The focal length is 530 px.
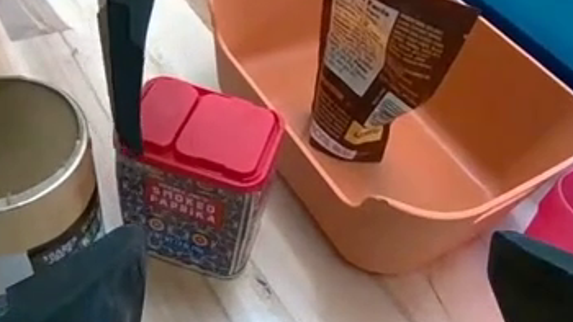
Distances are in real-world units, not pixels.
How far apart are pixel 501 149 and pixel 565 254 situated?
243mm

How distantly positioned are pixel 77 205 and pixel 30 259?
0.85 inches

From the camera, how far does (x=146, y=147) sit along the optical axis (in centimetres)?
20.8

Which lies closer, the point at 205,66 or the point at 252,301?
the point at 252,301

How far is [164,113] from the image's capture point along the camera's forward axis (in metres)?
0.216

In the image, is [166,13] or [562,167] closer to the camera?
[562,167]

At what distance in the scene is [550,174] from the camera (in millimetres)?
236

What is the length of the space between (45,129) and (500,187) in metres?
0.260

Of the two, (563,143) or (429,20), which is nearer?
(429,20)

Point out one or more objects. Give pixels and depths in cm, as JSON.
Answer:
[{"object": "dark brown pouch", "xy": [374, 48], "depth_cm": 27.4}, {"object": "orange bin", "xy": [462, 188], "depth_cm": 32.7}, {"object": "red tin", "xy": [198, 175], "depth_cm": 20.8}]

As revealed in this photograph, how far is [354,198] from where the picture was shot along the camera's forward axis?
0.308 meters

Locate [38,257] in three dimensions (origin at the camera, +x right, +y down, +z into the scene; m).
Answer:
(-0.077, 0.030, 0.163)

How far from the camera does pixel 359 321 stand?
10.27 inches

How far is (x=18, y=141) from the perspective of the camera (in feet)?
0.530

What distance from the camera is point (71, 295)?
7.3cm

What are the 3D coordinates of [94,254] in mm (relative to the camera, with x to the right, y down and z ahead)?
(-32, 16, 89)

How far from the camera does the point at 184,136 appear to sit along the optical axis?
210 mm

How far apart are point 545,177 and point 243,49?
0.200m
